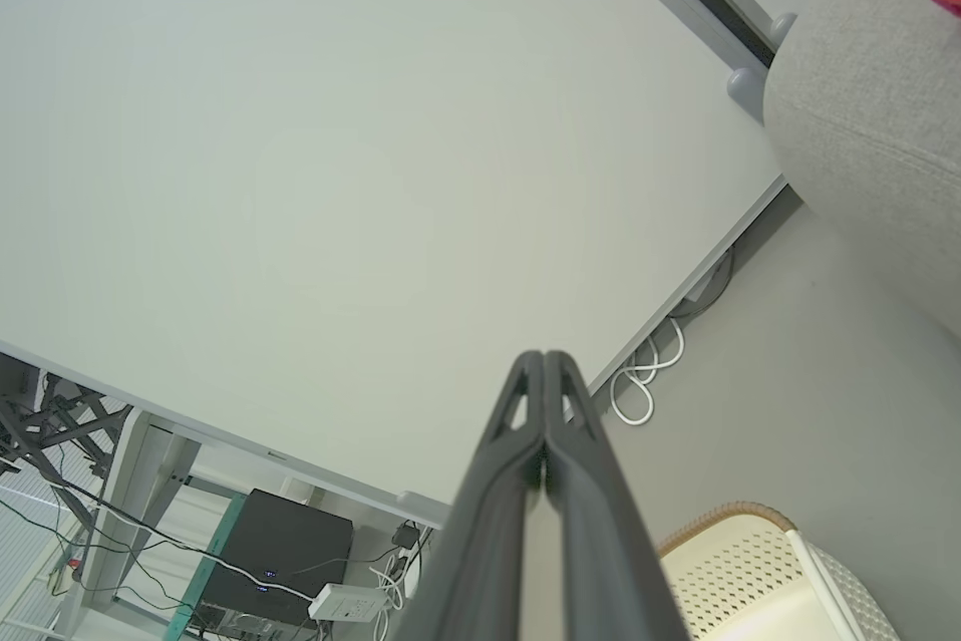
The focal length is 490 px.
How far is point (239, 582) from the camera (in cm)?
170.4
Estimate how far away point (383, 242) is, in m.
0.722
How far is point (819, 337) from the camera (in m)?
0.640
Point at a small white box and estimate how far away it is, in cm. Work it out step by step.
Position in the image: (344, 603)
Edge pixels: (313, 601), (385, 604)
Apparent span = √((385 - 313)² + (604 - 601)²) = 72 px
Physical span ≈ 20.0 cm
Depth = focal length × physical span / apparent span = 490 × 20.0 / 72 = 136.1 cm
